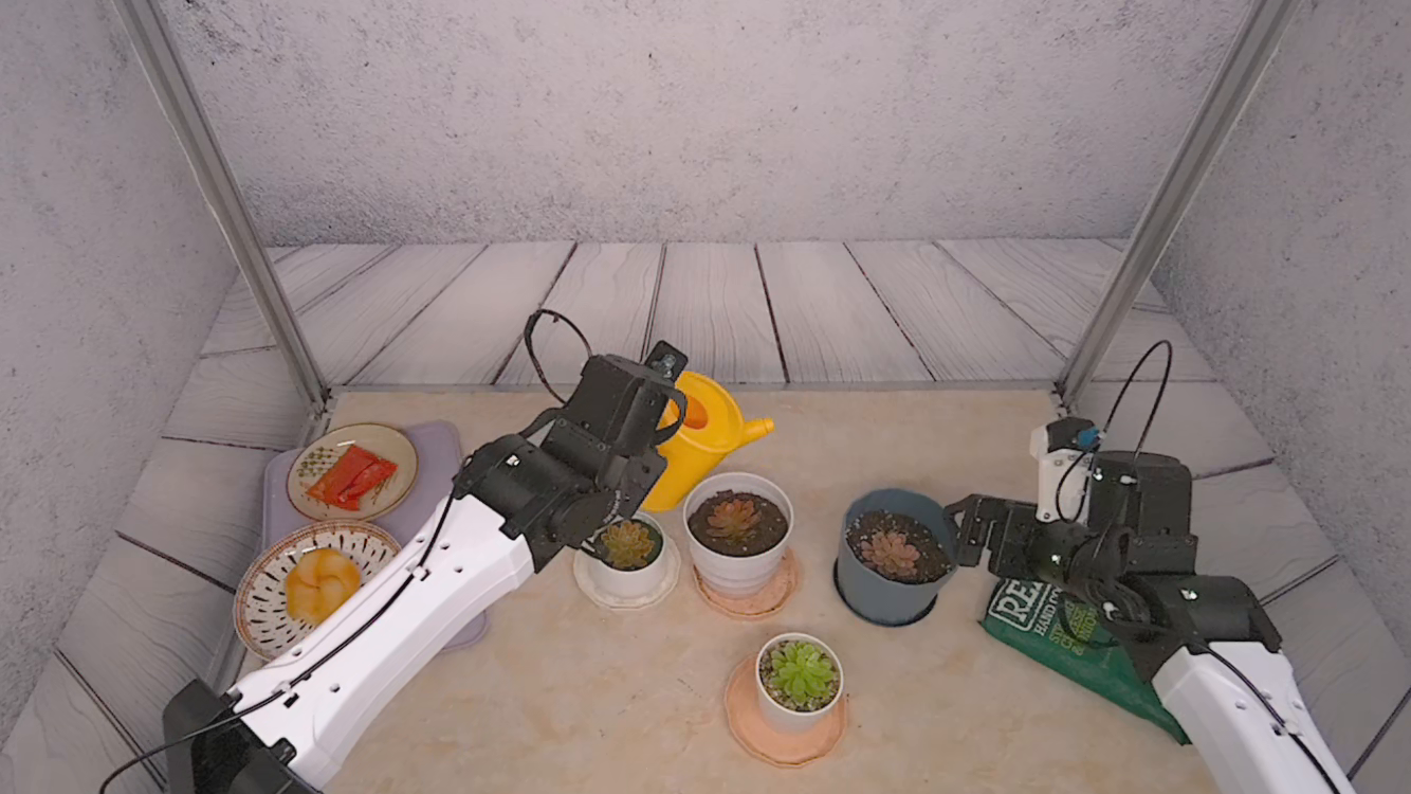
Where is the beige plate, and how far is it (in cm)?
(317, 453), 112.7 cm
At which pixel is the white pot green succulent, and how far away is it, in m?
(799, 675), 0.815 m
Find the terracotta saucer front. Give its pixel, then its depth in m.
(763, 742), 0.878 m
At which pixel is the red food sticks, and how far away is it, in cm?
(352, 473), 109.8 cm
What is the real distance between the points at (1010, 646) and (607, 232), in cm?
72.3
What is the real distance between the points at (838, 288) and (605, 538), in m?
0.493
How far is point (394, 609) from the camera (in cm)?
46.2
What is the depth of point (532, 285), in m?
1.123
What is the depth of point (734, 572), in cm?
93.9
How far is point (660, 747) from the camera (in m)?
0.883
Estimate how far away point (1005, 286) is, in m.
1.130
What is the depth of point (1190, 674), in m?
0.499
